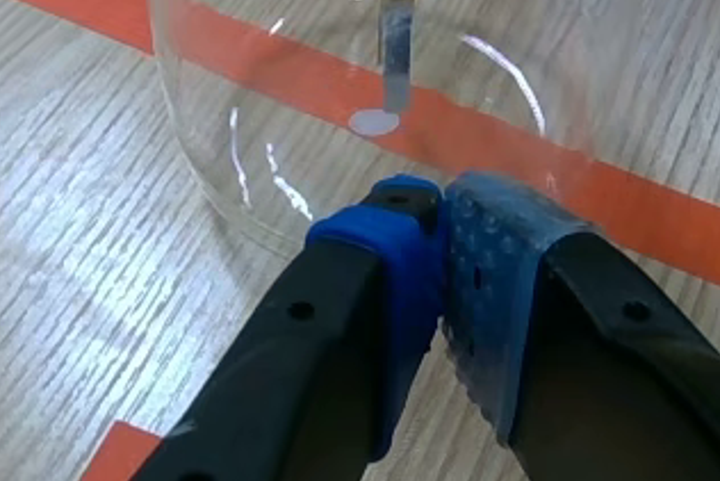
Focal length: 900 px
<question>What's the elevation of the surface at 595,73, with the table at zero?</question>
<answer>0.0 centimeters</answer>
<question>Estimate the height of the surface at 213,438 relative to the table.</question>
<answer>9.7 centimeters</answer>
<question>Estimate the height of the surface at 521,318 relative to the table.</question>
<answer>7.3 centimeters</answer>
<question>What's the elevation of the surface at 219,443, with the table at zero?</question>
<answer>9.7 centimeters</answer>
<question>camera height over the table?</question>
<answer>16.9 centimeters</answer>
